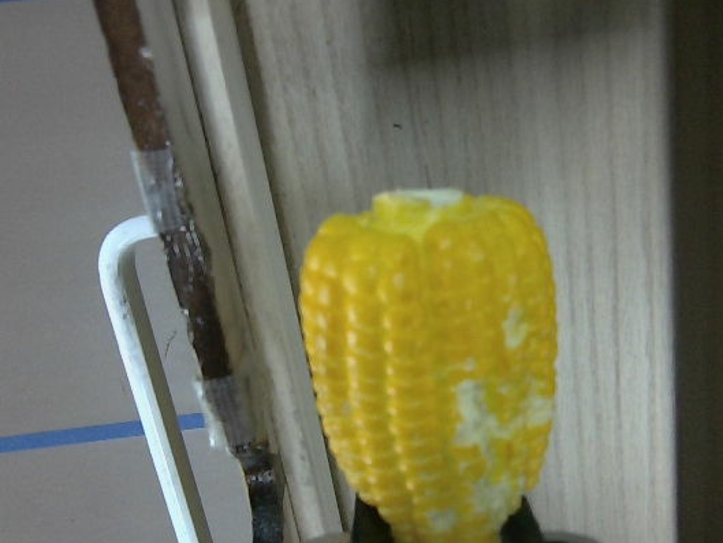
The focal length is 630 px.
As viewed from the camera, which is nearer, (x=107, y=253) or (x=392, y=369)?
(x=392, y=369)

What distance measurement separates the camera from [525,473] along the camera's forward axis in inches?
4.98

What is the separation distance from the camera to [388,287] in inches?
4.27

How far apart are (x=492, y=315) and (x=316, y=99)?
0.13m

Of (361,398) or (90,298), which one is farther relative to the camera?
(90,298)

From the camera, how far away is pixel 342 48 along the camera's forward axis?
214mm

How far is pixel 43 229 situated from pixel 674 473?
33.0 centimetres

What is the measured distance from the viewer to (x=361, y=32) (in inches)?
8.39

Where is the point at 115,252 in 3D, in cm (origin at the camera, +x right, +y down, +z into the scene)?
(-7.7, -0.6, 20.3)

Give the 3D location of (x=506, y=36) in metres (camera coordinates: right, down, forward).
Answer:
(0.049, -0.080, 0.214)

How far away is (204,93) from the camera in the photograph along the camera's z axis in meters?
0.18

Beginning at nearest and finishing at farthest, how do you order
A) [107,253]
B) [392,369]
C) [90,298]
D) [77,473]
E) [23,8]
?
[392,369]
[107,253]
[23,8]
[90,298]
[77,473]

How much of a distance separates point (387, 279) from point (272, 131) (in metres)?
0.13

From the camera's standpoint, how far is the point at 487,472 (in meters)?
0.12

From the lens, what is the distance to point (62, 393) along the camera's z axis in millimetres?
370

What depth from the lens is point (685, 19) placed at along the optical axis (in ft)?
0.68

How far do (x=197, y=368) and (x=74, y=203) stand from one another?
21.1 cm

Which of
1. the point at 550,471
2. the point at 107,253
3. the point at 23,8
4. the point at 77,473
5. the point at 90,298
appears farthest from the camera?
the point at 77,473

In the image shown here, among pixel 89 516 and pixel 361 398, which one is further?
pixel 89 516

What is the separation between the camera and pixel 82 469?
383 millimetres

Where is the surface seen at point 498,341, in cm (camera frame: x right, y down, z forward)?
(2.5, 1.3, 11.3)

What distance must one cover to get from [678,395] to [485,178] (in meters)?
0.12

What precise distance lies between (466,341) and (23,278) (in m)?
0.32
